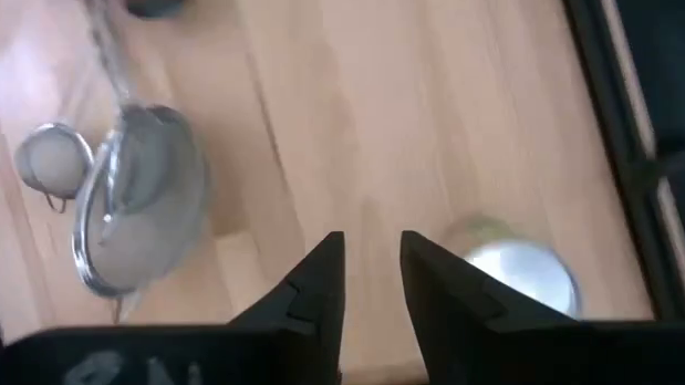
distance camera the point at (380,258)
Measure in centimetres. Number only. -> 30
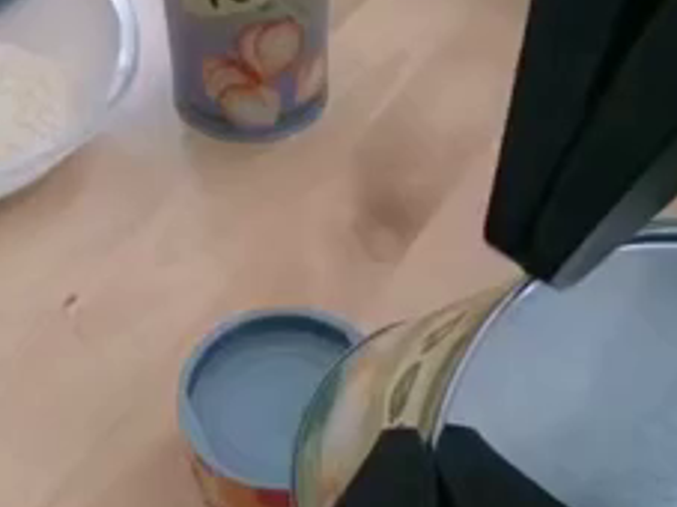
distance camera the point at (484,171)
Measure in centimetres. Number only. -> 40
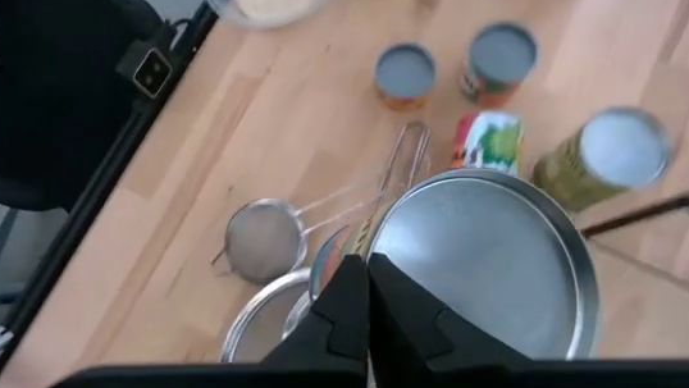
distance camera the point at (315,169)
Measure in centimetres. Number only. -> 45
